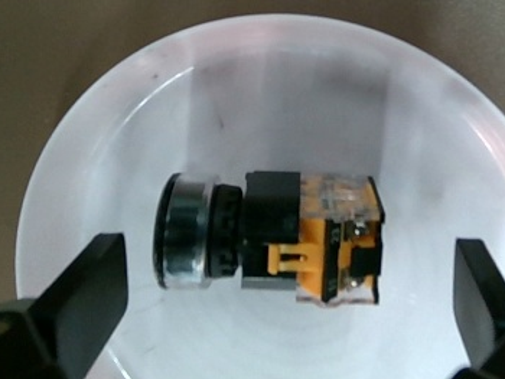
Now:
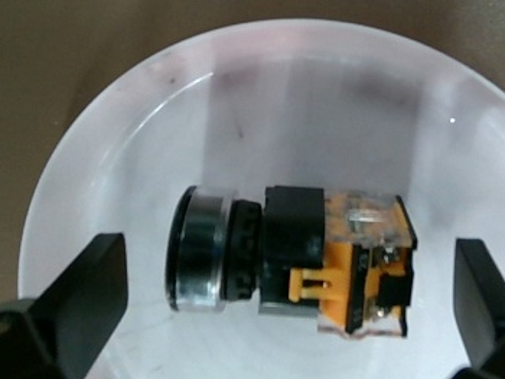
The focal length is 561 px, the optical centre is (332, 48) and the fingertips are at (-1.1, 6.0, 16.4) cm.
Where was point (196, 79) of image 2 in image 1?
[178, 74]
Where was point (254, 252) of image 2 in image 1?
[235, 231]
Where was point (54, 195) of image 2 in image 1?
[46, 188]
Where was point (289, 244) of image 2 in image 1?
[267, 222]
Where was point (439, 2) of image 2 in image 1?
out of view
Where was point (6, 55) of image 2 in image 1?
out of view
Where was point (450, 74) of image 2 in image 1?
[415, 62]
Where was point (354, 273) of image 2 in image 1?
[327, 246]
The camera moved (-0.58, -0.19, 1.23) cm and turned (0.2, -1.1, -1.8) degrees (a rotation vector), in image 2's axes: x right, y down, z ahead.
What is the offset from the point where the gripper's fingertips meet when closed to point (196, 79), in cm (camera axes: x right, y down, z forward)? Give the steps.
In image 1: (178, 74)
Lens distortion: small
Corrected for the turn = (178, 74) rotated by (-0.2, 1.1, 1.8) degrees = (189, 71)
Disparity in y = 71 - 79 = -8 px, too small to triangulate
Depth by eye ≈ 17.6 cm
Right of the camera = (x - centre x) × depth / focal length = (196 - 332) × 17.6 / 561 = -4.3 cm
Down from the camera = (y - centre y) × depth / focal length = (79 - 48) × 17.6 / 561 = 1.0 cm
Offset = (right, down, depth) - fingertips = (-4.3, 1.0, 17.6) - (-1.1, 6.0, 16.4) = (-3.2, -5.0, 1.2) cm
Between the fingers? no
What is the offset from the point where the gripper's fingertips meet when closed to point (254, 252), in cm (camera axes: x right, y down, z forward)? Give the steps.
In image 1: (235, 231)
Lens distortion: small
Corrected for the turn = (235, 231) rotated by (-0.2, 1.1, 1.8) degrees = (240, 230)
Disparity in y = 230 - 252 = -22 px
Pixels from centre = 230 - 48 = 182 px
Depth = (focal length × move down - pixels from centre × move ahead) / disparity = (561 × (-0.19) - 182 × 1.23) / (-22) = (-106.59 - 223.86) / (-22) = -330.45 / (-22) = 15.0 cm
Right of the camera = (x - centre x) × depth / focal length = (254 - 332) × 15.0 / 561 = -2.1 cm
Down from the camera = (y - centre y) × depth / focal length = (252 - 48) × 15.0 / 561 = 5.5 cm
Offset = (right, down, depth) - fingertips = (-2.1, 5.5, 15.0) - (-1.1, 6.0, 16.4) = (-1.0, -0.5, -1.4) cm
Between the fingers? yes
